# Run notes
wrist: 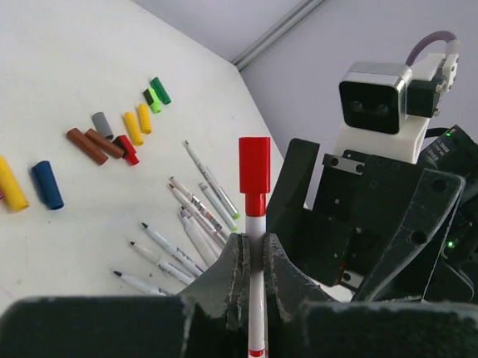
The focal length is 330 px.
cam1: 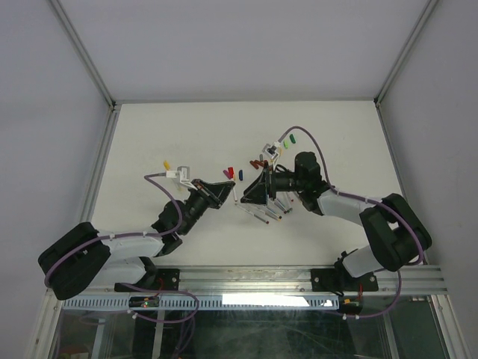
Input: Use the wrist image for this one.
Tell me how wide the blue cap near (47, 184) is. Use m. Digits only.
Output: 0.016
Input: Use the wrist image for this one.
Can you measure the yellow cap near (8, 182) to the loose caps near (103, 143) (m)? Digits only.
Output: 0.110
